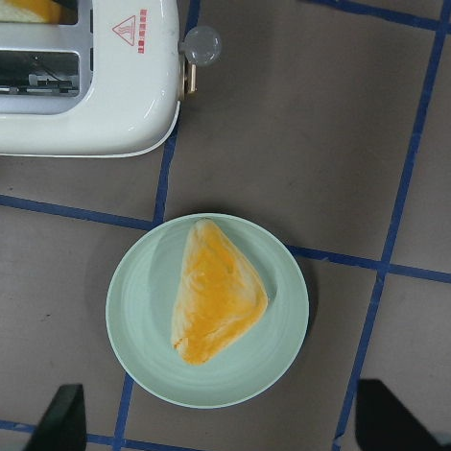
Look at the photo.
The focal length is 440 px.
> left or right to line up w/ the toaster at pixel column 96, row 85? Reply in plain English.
Confirmed: left.
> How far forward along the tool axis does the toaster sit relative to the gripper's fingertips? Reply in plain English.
4.7 inches along the approach axis.
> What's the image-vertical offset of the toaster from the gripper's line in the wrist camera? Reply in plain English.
I'd say 5.3 inches up.
